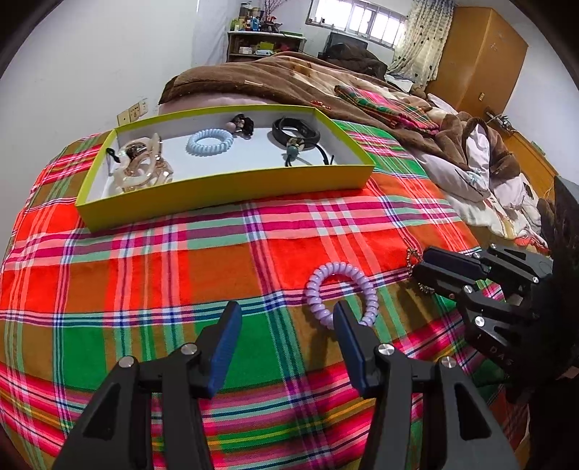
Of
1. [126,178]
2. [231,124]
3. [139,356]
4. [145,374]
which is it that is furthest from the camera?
[231,124]

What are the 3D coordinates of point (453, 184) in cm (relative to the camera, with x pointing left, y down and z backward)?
(-46.7, -18.1, -47.5)

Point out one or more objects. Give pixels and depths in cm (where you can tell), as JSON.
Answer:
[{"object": "black band", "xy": [295, 130]}, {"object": "brown blanket", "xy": [290, 80], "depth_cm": 49.7}, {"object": "light blue spiral tie", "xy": [210, 142]}, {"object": "folded plaid cloth", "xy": [387, 105]}, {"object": "yellow box", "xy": [224, 184], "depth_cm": 15.9}, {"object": "purple spiral hair tie", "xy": [340, 289]}]

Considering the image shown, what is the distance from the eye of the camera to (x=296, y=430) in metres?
0.093

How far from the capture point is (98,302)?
10.8cm

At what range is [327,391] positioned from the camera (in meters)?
0.107

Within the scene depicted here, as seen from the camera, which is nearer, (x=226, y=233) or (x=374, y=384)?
(x=374, y=384)

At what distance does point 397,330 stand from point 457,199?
58.9cm

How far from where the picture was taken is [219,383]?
0.071m

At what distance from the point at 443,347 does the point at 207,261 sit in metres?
0.193

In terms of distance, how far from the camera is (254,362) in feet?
0.371

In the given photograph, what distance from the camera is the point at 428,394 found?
0.060 meters

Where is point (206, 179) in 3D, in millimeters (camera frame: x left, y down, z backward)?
(58, -50, -148)

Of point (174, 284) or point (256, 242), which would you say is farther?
point (256, 242)

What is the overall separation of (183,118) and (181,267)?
8.01 inches

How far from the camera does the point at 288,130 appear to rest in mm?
274

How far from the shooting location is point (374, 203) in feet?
0.692

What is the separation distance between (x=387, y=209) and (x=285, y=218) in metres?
0.112
